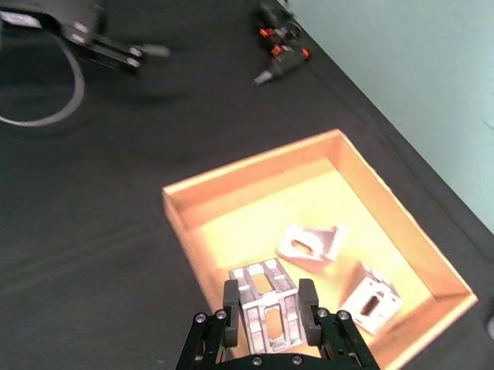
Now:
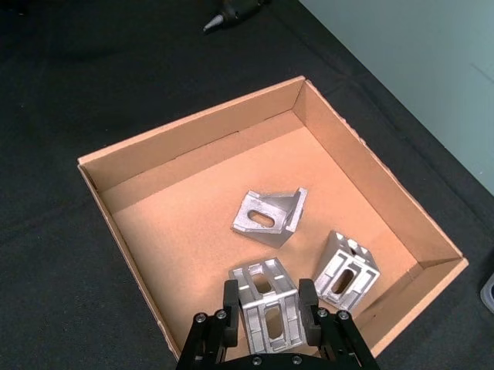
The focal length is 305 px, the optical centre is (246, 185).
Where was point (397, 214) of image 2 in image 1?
[416, 252]
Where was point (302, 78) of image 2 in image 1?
[338, 131]
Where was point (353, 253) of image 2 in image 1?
[378, 282]
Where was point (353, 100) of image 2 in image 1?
[379, 150]
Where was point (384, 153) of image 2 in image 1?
[404, 198]
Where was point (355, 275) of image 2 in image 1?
[380, 301]
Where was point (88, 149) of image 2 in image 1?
[163, 178]
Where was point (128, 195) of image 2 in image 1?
[195, 219]
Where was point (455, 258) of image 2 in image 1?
[465, 293]
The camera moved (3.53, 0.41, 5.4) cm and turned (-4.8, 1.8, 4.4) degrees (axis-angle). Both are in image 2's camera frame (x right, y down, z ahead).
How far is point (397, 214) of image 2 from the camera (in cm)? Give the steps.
Match in image 1: (416, 252)
Lens distortion: small
With the camera's turn undone = (416, 252) rotated by (4.8, -1.8, -4.4) degrees = (405, 212)
Shift in x = 405 - 397 = 8 px, too small to triangulate
Estimated depth ≈ 25.2 cm
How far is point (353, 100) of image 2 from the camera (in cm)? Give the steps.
Match in image 1: (379, 150)
Lens distortion: small
With the camera's turn undone = (379, 150) rotated by (4.8, -1.8, -4.4) degrees = (366, 115)
Shift in y = 115 - 100 = 15 px
Pixels from centre = 115 - 185 = -70 px
Depth = (focal length * move down - pixels from centre * move ahead) / shift = (305 * 0.41 - (-70) * 5.4) / 15 = (125.05 - (-378)) / 15 = 503.05 / 15 = 33.5 cm
